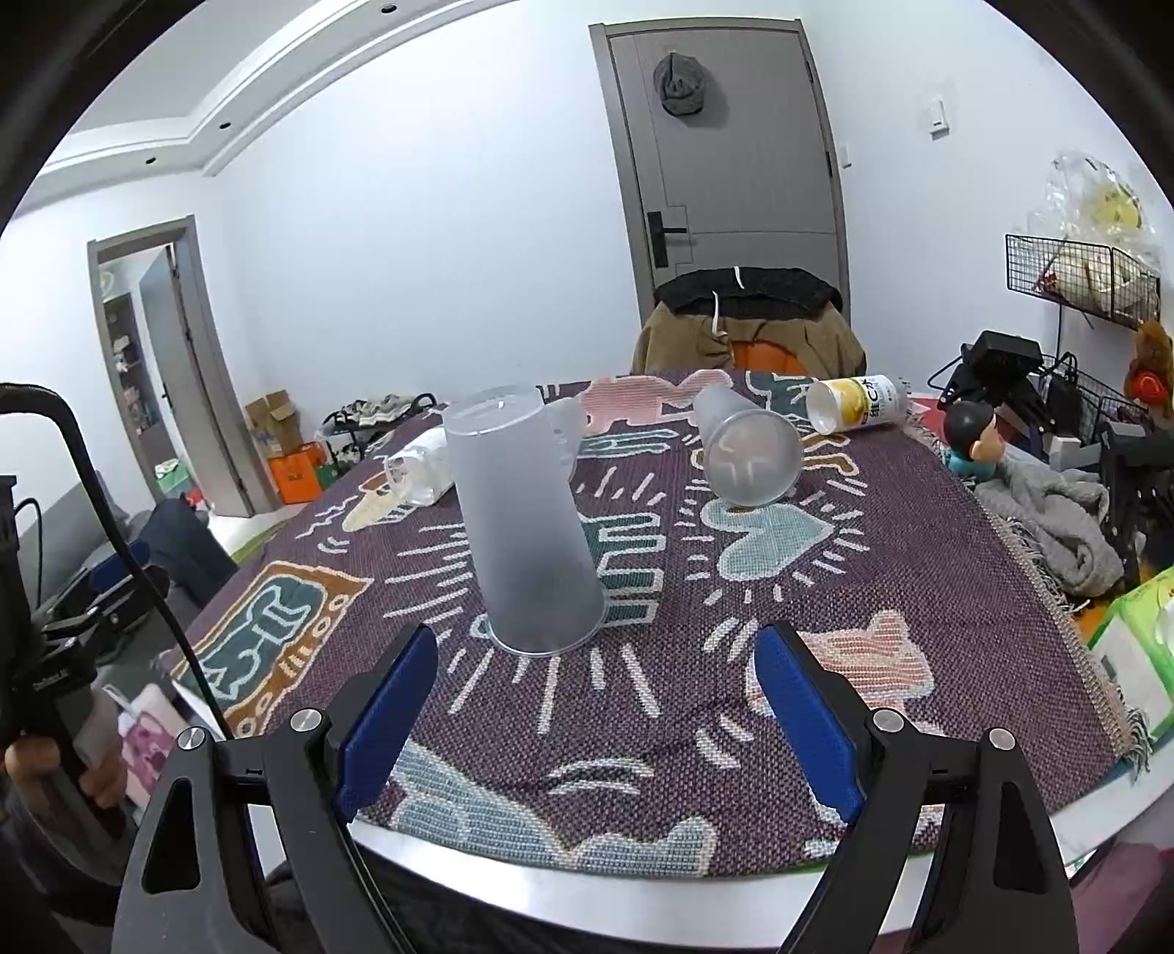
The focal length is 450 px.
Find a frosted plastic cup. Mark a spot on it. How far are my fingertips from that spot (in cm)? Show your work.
Where the fingertips would meet: pixel (598, 630), depth ≈ 12.9 cm
Frosted plastic cup: pixel (540, 584), depth ≈ 25.7 cm
Ahead = object depth − fingertip depth = 25.7 − 12.9 = 12.8 cm
Right of the fingertips ≈ -3.2 cm
Down from the fingertips ≈ 0.9 cm
Straight-line distance = √(ahead² + right² + down²) = √(12.8² + (-3.2)² + 0.9²) = 13.2 cm
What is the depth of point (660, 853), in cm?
15.2
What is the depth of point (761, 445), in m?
0.353
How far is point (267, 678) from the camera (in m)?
0.268
